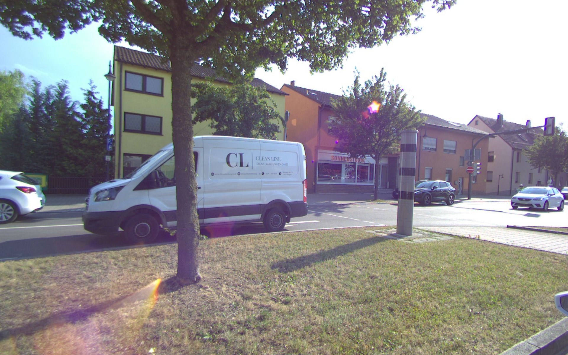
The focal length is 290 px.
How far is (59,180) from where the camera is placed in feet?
50.2

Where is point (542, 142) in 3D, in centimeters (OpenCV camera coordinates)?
(3049, -423, 3461)

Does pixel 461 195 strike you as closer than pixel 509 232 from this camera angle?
No

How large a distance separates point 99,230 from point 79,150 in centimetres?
1038

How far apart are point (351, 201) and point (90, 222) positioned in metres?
13.9

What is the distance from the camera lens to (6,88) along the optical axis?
68.0 ft

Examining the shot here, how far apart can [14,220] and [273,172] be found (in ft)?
24.3

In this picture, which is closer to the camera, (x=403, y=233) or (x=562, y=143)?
(x=403, y=233)

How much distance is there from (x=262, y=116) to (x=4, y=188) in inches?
410

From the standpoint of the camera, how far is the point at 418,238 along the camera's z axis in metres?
7.04

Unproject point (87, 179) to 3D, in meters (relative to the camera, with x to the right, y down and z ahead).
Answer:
(-10.34, 0.01, 15.14)

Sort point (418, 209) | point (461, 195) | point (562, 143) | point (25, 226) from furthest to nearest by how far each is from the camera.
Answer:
point (562, 143) > point (461, 195) > point (418, 209) > point (25, 226)

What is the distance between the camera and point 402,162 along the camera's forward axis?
7.67 m

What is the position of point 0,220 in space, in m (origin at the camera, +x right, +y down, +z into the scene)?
(-8.13, 1.11, 8.28)

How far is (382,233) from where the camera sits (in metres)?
7.34

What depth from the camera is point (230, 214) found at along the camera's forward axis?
718 centimetres

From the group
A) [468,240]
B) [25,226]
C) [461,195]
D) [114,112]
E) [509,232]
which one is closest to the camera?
[468,240]

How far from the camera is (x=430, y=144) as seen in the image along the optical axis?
30.8 m

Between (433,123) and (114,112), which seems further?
(433,123)

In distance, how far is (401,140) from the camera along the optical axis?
301 inches

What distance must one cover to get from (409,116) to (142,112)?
16.8 meters

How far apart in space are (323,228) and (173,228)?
3.73m

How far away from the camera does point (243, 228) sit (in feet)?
26.4
